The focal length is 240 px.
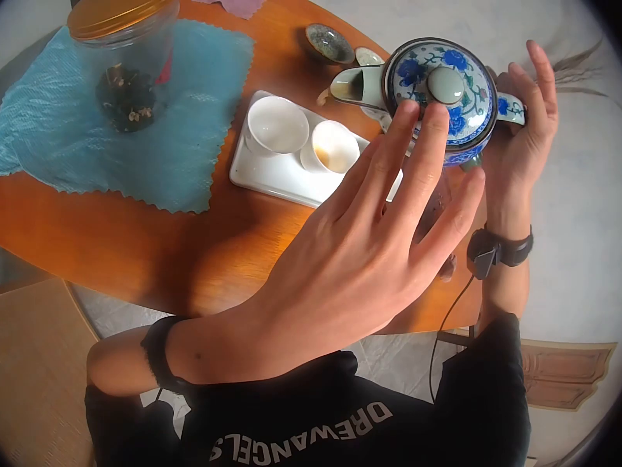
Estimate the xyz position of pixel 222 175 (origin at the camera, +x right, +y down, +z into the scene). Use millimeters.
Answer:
(-93, -62, 236)

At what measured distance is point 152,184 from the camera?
198mm

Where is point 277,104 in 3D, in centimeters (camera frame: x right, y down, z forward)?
(-3.1, -12.7, 21.1)

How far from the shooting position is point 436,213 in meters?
0.418

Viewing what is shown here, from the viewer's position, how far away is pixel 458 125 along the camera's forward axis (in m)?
0.120

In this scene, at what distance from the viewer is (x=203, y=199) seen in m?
0.226

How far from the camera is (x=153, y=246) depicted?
0.201m

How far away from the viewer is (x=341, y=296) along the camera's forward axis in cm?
12.2

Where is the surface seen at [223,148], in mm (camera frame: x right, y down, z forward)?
(-94, -92, 238)

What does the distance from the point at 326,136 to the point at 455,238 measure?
169 mm

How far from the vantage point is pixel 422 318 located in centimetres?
41.5

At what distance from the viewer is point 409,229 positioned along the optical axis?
0.114 meters

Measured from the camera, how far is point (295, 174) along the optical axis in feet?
0.910
